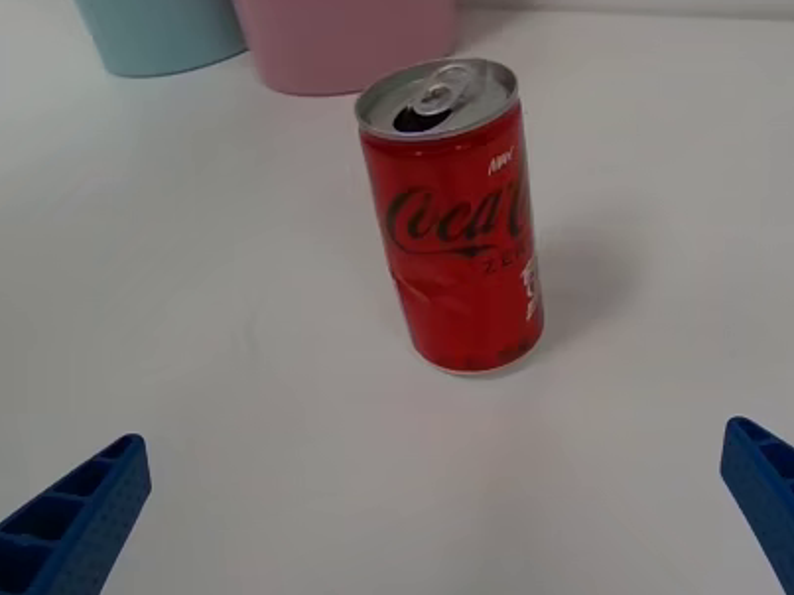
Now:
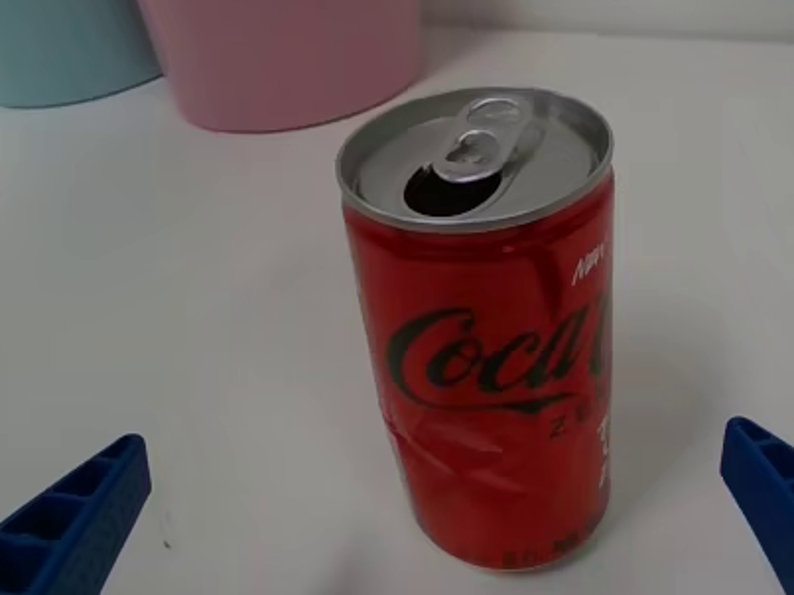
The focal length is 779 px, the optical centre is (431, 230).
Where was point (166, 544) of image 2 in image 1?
[252, 359]
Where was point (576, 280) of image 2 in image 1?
[491, 172]
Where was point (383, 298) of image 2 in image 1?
[381, 183]
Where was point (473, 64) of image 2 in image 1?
[497, 39]
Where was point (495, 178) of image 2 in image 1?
[447, 111]
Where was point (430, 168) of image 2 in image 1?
[411, 107]
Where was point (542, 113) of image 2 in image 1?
[483, 73]
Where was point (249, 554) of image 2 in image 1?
[305, 365]
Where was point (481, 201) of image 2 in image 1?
[437, 124]
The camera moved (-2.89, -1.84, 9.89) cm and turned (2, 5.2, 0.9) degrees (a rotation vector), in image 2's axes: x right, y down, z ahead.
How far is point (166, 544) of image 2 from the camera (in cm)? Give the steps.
Same point in image 1: (252, 359)
Lens distortion: small
With the camera's turn undone = (252, 359) rotated by (-2, -5.2, -0.9) degrees = (177, 394)
Parallax in y = 394 - 544 = -150 px
Pixels from centre = 394 - 230 = 164 px
Depth = (focal length * move down - pixels from centre * move ahead) / parallax = (779 * (-1.84) - 164 * 9.89) / (-150) = (-1433.36 - 1621.96) / (-150) = -3055.32 / (-150) = 20.4 cm
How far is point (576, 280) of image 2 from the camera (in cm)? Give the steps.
Same point in image 1: (491, 172)
Lens distortion: small
With the camera's turn undone = (491, 172) rotated by (-2, -5.2, -0.9) degrees = (419, 199)
Parallax in x = 419 - 576 = -157 px
Pixels from centre = 419 - 431 = -12 px
Depth = (focal length * move right - pixels from centre * move ahead) / parallax = (779 * (-2.89) - (-12) * 9.89) / (-157) = (-2251.31 - (-118.68)) / (-157) = -2132.63 / (-157) = 13.6 cm
